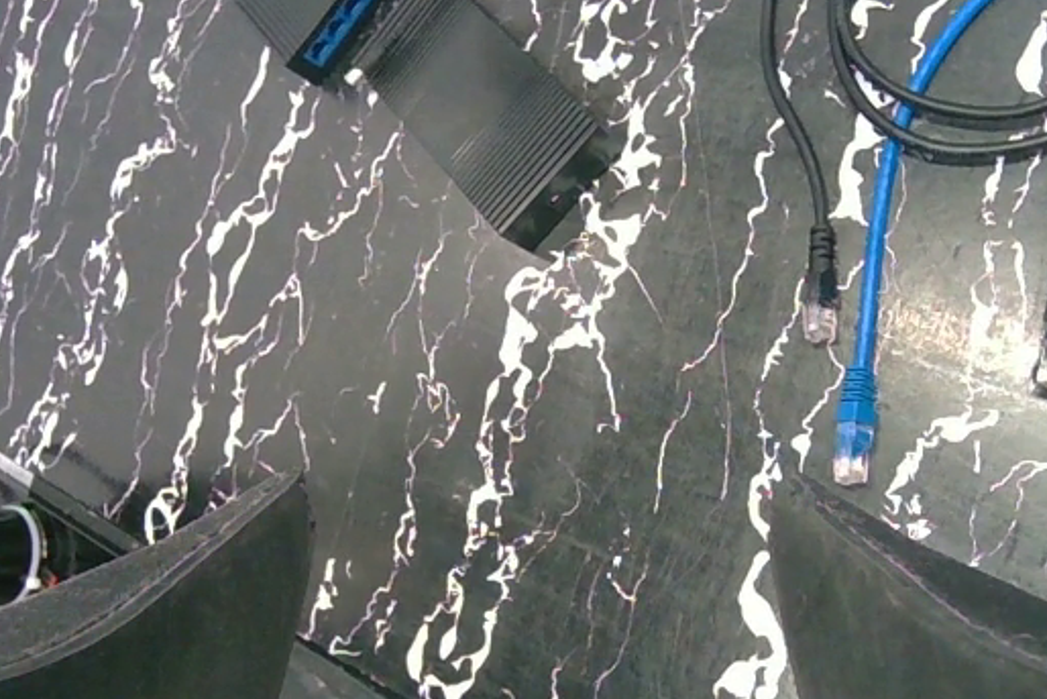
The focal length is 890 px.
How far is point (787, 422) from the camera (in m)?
0.35
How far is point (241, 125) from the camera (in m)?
0.53
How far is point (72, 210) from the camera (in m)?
0.60
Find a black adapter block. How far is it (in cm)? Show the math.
Pixel: (520, 145)
Opposite edges: (434, 156), (530, 56)
Apparent size = sqrt((530 - 434)**2 + (156 - 56)**2) = 139 px
Physical size ~ 6.4 cm
Depth = focal length * physical size / apparent size = 890 * 6.4 / 139 = 41.0 cm
